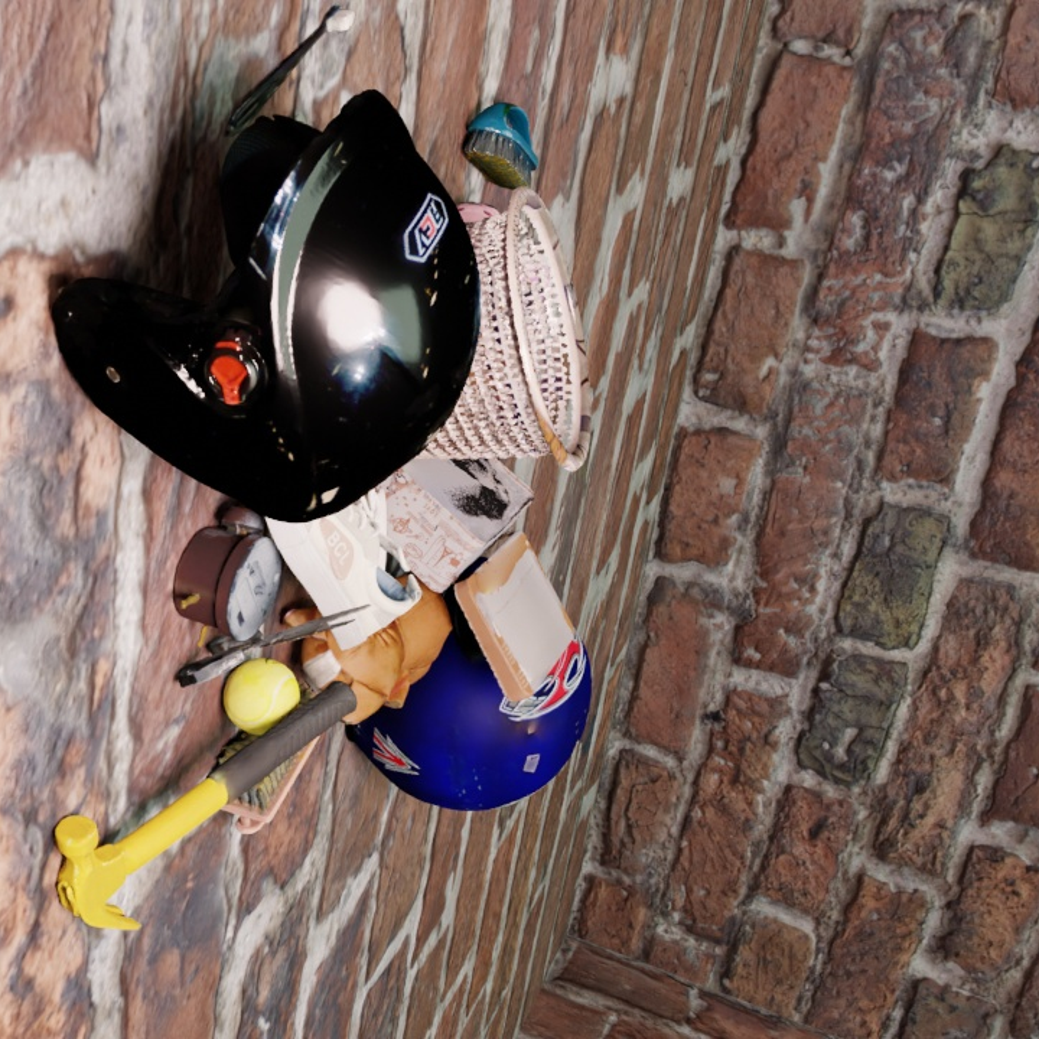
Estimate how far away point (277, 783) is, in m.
1.166
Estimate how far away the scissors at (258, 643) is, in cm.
101.7
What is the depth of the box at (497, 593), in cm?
132.1
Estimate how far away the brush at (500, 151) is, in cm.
135.1
